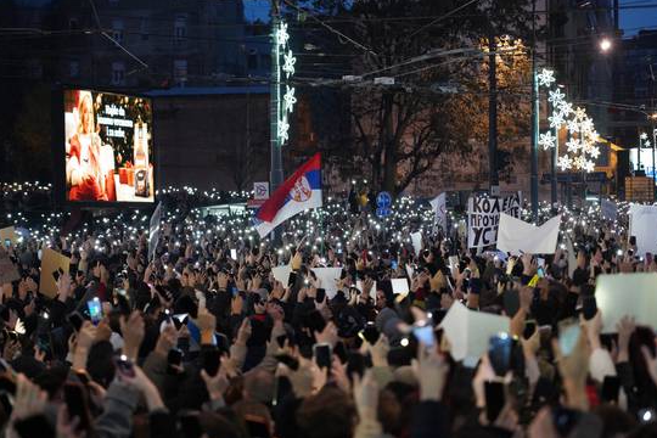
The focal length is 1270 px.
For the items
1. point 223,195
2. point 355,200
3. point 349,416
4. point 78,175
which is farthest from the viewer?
point 223,195

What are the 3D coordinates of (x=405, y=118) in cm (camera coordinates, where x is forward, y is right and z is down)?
(4397, 268, -348)

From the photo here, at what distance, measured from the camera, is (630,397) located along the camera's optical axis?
7.92 m

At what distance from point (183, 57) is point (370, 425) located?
70.3 meters

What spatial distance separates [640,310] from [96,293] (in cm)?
727

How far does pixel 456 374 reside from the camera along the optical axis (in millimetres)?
7360

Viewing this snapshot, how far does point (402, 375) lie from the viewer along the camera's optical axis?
7424 mm

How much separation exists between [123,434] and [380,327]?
425 cm

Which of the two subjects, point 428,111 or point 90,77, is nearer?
point 428,111

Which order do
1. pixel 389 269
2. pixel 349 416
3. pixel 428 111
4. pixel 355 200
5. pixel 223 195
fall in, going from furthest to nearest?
pixel 223 195, pixel 428 111, pixel 355 200, pixel 389 269, pixel 349 416

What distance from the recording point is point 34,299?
14.5m

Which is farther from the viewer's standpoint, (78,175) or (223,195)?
(223,195)

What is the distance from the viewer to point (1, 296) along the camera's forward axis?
568 inches

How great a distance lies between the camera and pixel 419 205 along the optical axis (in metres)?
49.1

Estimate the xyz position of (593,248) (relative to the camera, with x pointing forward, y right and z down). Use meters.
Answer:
(22.49, 4.69, 0.53)

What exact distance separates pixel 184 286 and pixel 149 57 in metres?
61.6

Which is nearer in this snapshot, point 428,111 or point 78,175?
point 78,175

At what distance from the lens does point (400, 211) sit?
146ft

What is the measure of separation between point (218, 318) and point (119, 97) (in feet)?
64.6

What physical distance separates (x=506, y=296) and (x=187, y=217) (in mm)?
27726

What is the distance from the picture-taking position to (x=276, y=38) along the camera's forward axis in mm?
25384

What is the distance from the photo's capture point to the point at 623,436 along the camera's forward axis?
559cm

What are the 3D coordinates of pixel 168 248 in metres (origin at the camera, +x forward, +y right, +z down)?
(26.72, -3.36, 0.63)
